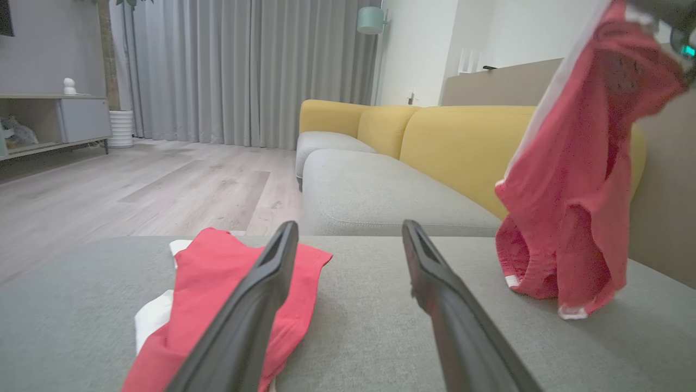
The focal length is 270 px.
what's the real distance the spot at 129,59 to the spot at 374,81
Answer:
Roughly 2.93 meters
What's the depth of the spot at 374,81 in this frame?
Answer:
Roughly 3.45 meters
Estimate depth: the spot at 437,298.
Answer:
Roughly 0.07 meters
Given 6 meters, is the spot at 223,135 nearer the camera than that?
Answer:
Yep
